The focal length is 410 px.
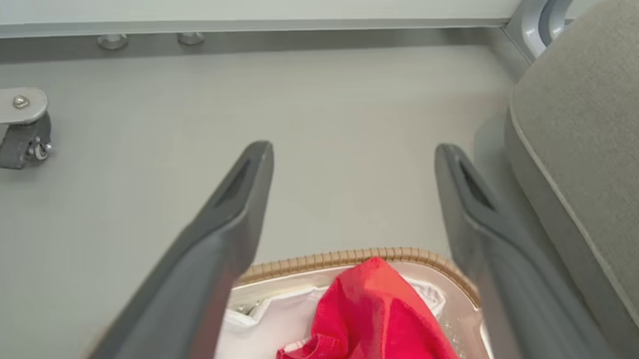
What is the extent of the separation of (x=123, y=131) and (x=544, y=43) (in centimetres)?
69.4

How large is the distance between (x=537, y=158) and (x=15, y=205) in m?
0.575

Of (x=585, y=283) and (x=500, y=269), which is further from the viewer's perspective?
(x=585, y=283)

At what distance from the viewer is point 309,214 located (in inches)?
19.44

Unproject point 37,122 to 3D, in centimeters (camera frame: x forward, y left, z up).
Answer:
(42.9, 29.7, 6.0)

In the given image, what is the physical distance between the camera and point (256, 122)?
0.548 m

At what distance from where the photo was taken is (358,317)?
30.2cm

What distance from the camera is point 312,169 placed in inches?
20.70

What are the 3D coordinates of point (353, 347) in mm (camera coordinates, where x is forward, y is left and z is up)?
(312, -26, -124)

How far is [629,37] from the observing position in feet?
1.111

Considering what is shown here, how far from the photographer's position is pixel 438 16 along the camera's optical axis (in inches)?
24.50

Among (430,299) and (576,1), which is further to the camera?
(576,1)

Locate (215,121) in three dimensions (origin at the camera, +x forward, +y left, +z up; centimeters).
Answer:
(53.6, 13.7, 7.8)

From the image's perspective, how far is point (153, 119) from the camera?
0.522m

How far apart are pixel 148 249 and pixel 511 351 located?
0.432 meters

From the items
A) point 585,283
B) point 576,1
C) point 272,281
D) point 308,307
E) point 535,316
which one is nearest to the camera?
point 535,316

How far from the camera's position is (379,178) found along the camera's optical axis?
53.8cm

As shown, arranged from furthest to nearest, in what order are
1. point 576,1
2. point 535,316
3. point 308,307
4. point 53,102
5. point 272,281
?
1. point 576,1
2. point 53,102
3. point 308,307
4. point 272,281
5. point 535,316

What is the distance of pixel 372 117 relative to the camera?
591 mm

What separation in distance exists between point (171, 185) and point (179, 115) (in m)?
0.104

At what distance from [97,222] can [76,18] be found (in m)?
0.244

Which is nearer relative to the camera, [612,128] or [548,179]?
[612,128]

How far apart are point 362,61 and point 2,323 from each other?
1.822 feet
